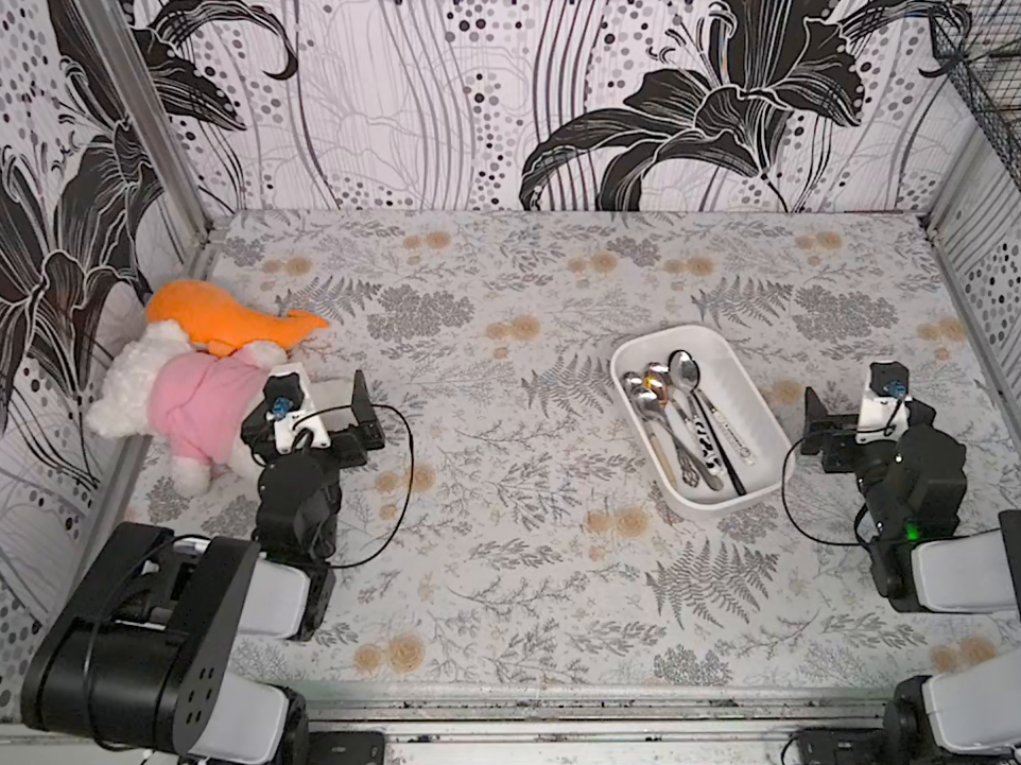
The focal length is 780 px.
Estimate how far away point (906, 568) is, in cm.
69.2
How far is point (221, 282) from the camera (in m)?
1.18
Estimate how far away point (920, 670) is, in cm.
81.4
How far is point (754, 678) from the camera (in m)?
0.81
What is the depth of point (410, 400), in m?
1.03
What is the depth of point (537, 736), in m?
0.78
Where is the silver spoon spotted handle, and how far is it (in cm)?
(704, 444), 95.8 cm
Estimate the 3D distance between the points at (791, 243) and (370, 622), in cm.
81.3
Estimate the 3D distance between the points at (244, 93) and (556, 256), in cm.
50.7
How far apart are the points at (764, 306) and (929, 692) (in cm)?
57.5
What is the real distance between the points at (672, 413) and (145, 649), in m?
0.69
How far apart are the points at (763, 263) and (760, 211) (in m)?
0.12
